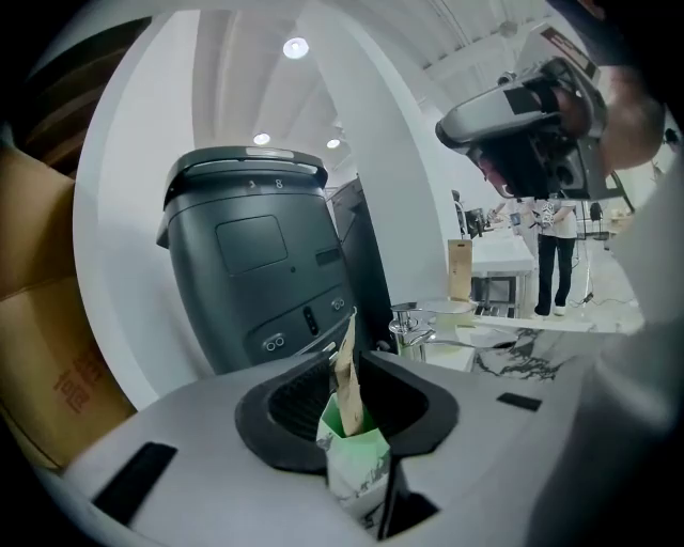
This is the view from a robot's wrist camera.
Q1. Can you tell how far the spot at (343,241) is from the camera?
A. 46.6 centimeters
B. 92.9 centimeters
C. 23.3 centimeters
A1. B.

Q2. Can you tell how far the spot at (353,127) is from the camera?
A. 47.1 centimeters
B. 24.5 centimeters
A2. A.

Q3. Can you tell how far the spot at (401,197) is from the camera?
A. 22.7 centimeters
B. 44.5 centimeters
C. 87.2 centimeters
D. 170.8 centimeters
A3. B.

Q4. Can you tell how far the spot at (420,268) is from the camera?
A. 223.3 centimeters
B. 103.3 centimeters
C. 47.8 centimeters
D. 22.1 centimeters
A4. C.

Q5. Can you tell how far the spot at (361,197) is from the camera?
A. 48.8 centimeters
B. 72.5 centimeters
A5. B.

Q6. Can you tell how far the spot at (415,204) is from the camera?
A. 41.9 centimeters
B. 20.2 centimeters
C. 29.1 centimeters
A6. A.

